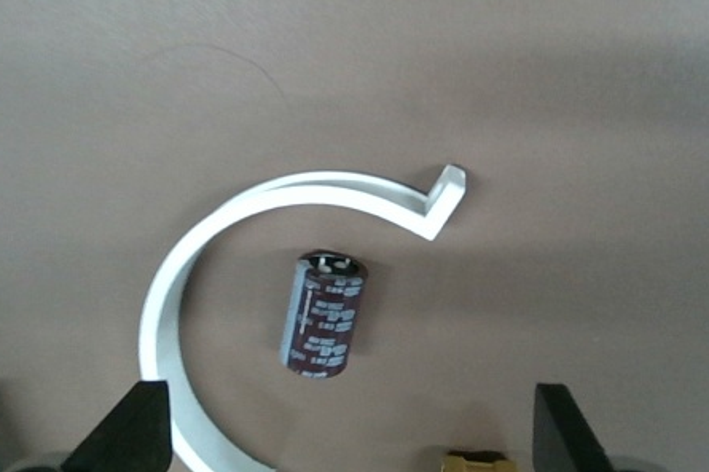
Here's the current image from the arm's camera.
> I'd like the real length of the electrolytic capacitor at 325,314, please. Use a full sentence.
At its longest, the electrolytic capacitor at 325,314 measures roughly 2.1 inches.
> Any idea how wide the electrolytic capacitor at 325,314 is? Use a full sentence.
The estimated width of the electrolytic capacitor at 325,314 is 1.1 inches.
> What depth would a depth sensor at the camera report for the electrolytic capacitor at 325,314? Use a full sentence.
The electrolytic capacitor at 325,314 appears at a camera distance of 9.8 inches.
